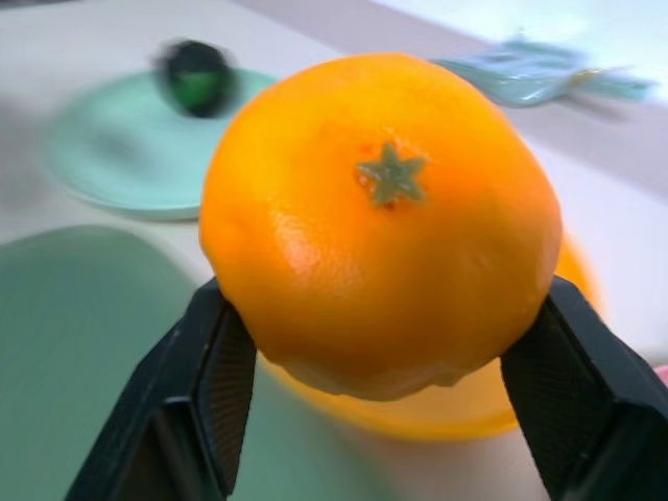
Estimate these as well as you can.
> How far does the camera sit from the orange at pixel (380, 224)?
~2.4 inches
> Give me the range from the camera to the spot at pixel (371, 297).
~2.4 inches
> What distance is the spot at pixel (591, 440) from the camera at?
~2.4 inches
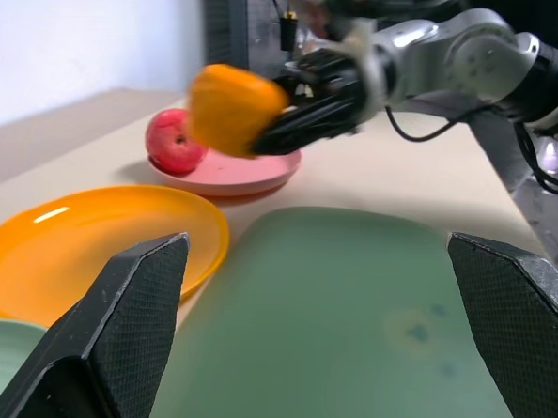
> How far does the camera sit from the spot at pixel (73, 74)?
~29.9 inches
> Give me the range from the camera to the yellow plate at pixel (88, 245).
~12.8 inches
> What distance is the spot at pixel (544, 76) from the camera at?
~11.3 inches
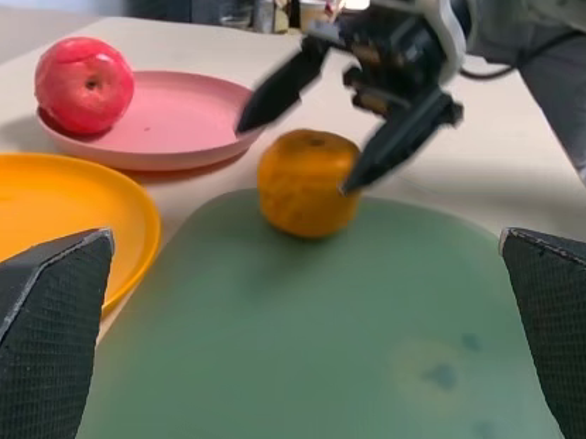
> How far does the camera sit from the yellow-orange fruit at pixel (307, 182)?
~12.6 inches
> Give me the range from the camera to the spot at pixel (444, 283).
~12.4 inches
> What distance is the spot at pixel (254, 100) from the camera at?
~13.0 inches
